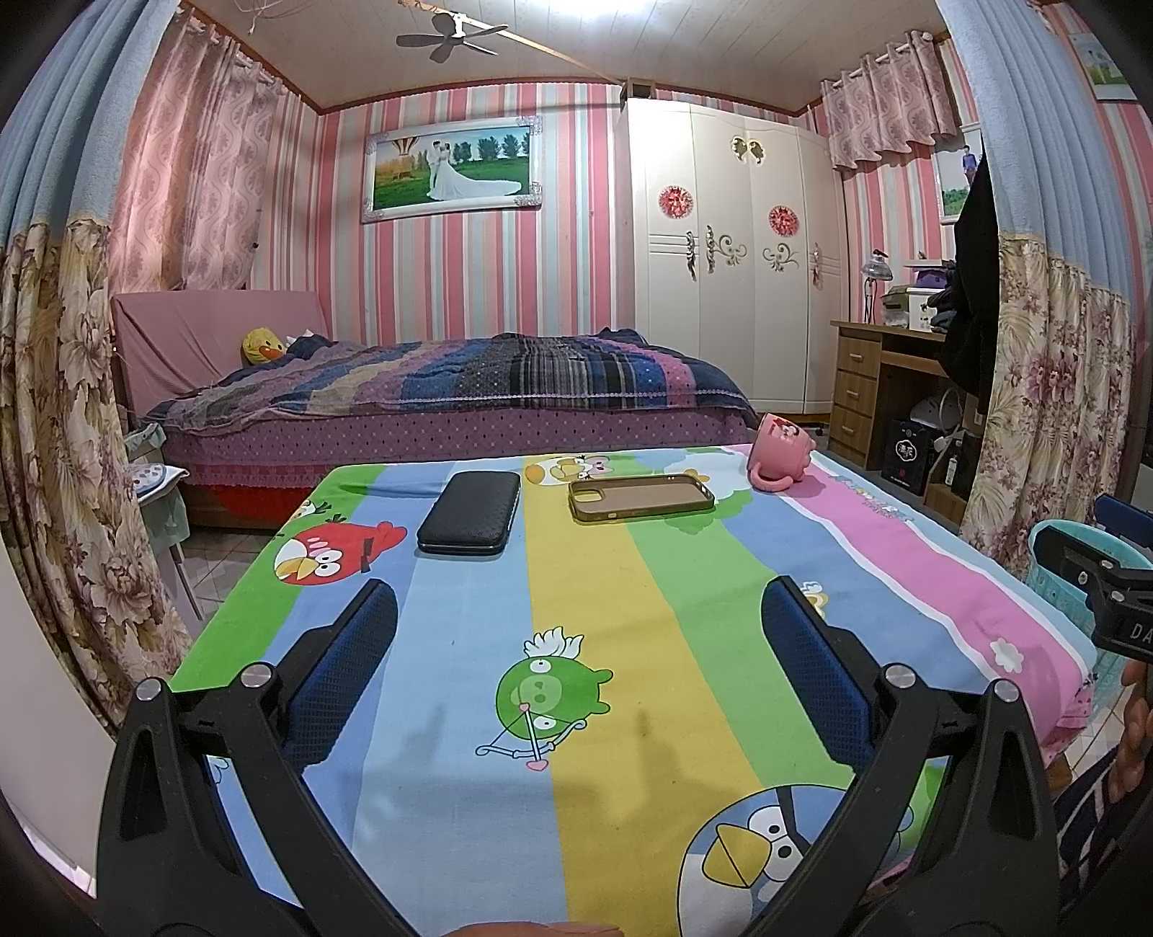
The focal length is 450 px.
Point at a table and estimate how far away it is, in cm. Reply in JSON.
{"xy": [649, 721], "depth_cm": 20.7}
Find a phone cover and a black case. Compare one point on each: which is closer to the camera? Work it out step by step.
Phone cover: at (642, 498), depth ≈ 47.5 cm
Black case: at (469, 512), depth ≈ 42.3 cm
Compare the depths: 42.3 < 47.5
Answer: black case
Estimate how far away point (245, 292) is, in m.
1.911
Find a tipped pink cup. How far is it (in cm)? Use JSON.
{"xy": [782, 451], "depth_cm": 49.3}
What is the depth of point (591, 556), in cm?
37.5
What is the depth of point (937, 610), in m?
0.252
